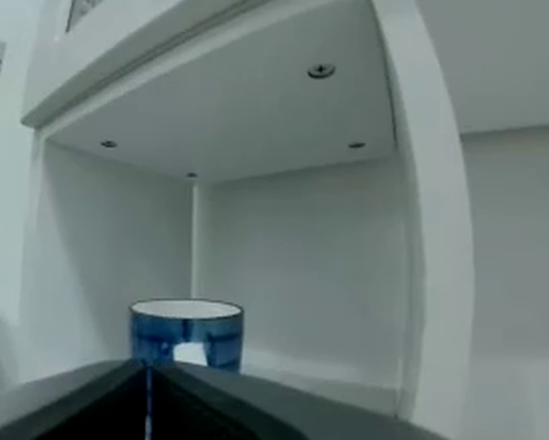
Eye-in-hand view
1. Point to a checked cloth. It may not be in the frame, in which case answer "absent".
absent
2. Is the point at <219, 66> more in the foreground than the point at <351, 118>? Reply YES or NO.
YES.
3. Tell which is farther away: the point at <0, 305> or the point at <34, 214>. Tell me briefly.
The point at <0, 305> is farther.
